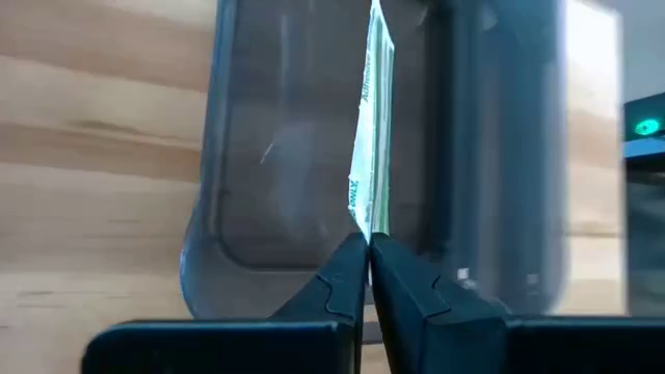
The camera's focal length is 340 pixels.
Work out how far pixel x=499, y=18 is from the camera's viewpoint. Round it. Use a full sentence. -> Measured from the camera, pixel x=499, y=18 is 22 cm away.
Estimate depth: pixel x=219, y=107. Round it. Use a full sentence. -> Along the camera's viewing axis, pixel x=219, y=107 is 17 cm out.
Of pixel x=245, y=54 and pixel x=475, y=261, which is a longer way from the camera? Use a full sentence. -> Of pixel x=245, y=54 and pixel x=475, y=261, the one farther from the camera is pixel x=475, y=261.
